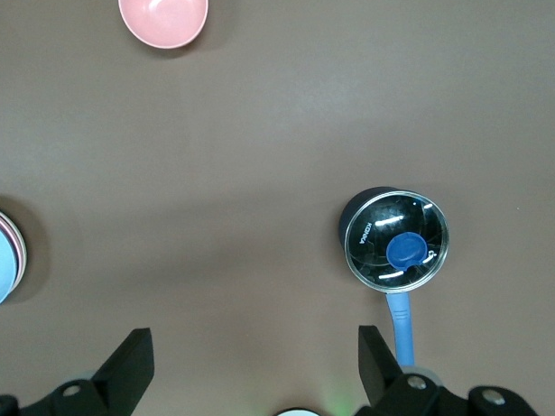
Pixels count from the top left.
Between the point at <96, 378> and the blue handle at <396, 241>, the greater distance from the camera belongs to the blue handle at <396, 241>.
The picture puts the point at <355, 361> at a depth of twenty-eight inches.
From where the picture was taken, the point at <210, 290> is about twenty-six inches away.
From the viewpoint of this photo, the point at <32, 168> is twenty-five inches away.
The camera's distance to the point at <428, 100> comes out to twenty-four inches.
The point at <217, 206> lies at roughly twenty-five inches from the camera.
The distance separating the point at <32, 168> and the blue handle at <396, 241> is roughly twenty-five inches.
